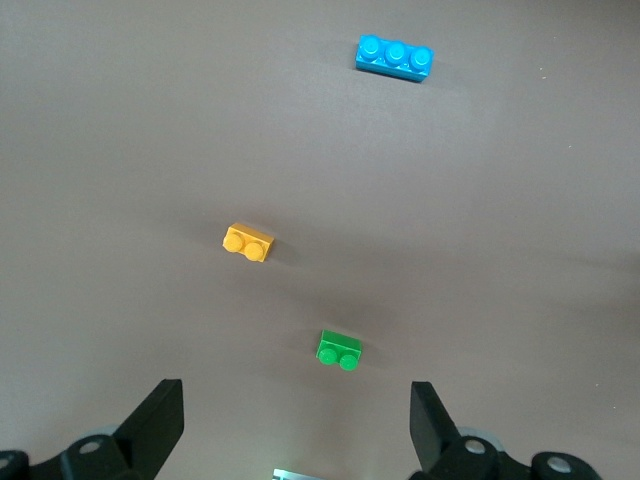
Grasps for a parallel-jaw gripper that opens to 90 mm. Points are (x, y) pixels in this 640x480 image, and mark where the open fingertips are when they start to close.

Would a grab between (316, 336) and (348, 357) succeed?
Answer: No

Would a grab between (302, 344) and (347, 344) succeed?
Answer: No

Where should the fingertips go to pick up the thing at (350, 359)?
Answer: [[311, 345], [366, 353]]

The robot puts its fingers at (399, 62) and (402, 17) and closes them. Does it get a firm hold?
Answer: No

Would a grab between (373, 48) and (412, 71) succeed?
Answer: No

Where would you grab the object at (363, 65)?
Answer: [[388, 79], [398, 36]]

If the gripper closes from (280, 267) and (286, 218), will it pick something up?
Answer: No

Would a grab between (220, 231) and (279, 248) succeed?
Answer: Yes

